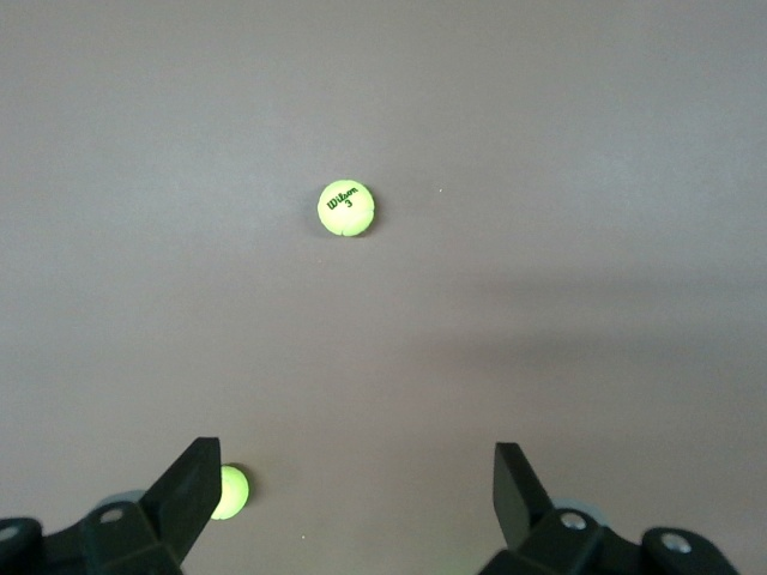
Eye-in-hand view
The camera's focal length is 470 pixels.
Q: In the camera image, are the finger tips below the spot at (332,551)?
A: no
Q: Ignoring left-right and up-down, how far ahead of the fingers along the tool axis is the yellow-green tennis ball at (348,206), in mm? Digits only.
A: 398
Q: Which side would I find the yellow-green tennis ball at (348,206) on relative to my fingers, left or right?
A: left
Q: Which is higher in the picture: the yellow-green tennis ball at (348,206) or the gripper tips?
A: the yellow-green tennis ball at (348,206)
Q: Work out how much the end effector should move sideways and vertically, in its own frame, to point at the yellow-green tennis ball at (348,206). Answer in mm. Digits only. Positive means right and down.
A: -37, -130
